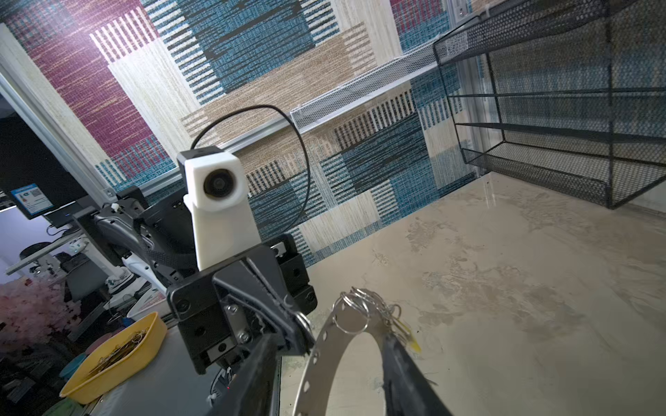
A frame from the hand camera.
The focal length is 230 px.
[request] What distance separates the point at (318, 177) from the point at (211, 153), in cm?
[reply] ~54.6 centimetres
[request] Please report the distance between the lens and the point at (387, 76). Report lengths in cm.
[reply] ~59.3 centimetres
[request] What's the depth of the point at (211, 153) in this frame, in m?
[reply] ~0.165 metres
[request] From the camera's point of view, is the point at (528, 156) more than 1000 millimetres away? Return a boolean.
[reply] false
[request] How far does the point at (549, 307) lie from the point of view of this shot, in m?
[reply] ~0.351 metres
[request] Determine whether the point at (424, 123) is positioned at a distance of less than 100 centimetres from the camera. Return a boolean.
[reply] true
